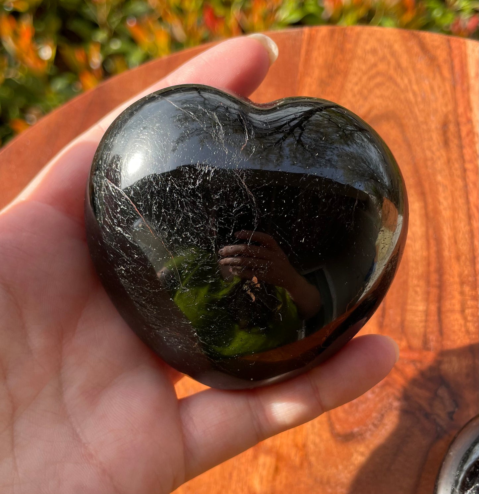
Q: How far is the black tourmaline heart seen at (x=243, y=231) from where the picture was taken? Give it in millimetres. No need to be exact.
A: Around 205 mm.
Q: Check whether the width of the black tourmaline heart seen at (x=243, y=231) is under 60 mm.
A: No.
